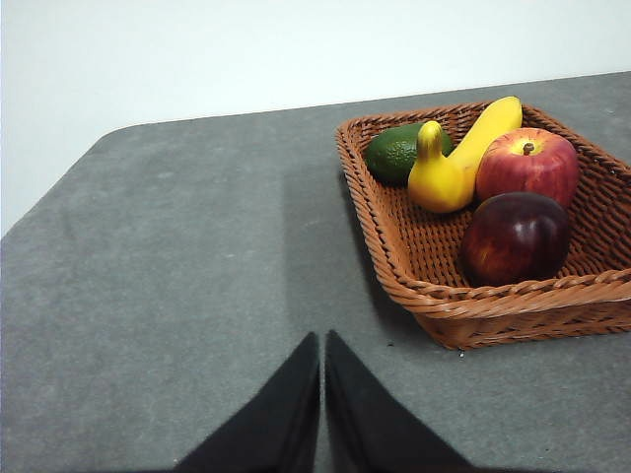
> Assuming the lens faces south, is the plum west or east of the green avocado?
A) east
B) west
B
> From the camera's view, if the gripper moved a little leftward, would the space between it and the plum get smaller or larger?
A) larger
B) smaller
A
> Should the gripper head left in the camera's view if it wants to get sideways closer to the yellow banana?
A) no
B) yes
A
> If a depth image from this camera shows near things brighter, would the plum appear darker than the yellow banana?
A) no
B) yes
A
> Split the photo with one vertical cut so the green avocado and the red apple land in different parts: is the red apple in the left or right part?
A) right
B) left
A
